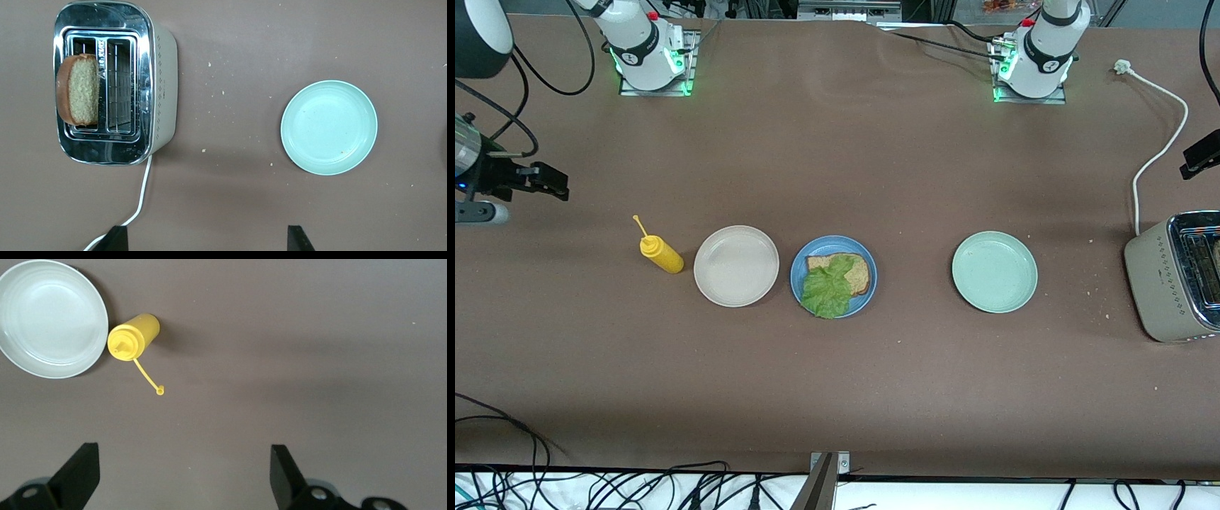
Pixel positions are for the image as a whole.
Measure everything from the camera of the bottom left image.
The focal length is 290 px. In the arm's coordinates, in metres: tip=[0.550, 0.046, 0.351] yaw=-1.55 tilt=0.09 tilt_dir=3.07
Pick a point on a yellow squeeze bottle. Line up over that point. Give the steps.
Yellow squeeze bottle: at (132, 337)
Where the gripper would land: (200, 338)
Gap right in the picture ≈ -0.079 m
Gap up in the picture ≈ 0.029 m
Picture right, in the arm's axes = (cos(yaw), sin(yaw)) = (cos(-1.55), sin(-1.55)) = (0.021, -1.000)
Picture up, in the arm's axes = (-sin(yaw), cos(yaw)) = (1.000, 0.021)
Move = gap right × picture right + gap up × picture up = -0.079 × (0.021, -1.000) + 0.029 × (1.000, 0.021) = (0.027, 0.080) m
New position = tip + move = (0.550, 0.046) + (0.027, 0.080) = (0.577, 0.126) m
Distance to move = √(0.027² + 0.080²) = 0.084 m
Lined up already (within 0.02 m)? 0.084 ≥ 0.02, so no
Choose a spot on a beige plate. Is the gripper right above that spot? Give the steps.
Beige plate: at (48, 319)
Where the gripper would land: (200, 338)
Gap right in the picture ≈ -0.259 m
Gap up in the picture ≈ 0.036 m
Picture right, in the arm's axes = (cos(yaw), sin(yaw)) = (cos(-1.55), sin(-1.55)) = (0.021, -1.000)
Picture up, in the arm's axes = (-sin(yaw), cos(yaw)) = (1.000, 0.021)
Move = gap right × picture right + gap up × picture up = -0.259 × (0.021, -1.000) + 0.036 × (1.000, 0.021) = (0.031, 0.260) m
New position = tip + move = (0.550, 0.046) + (0.031, 0.260) = (0.581, 0.306) m
Distance to move = √(0.031² + 0.260²) = 0.262 m
Lined up (within 0.02 m)? 0.262 ≥ 0.02, so no
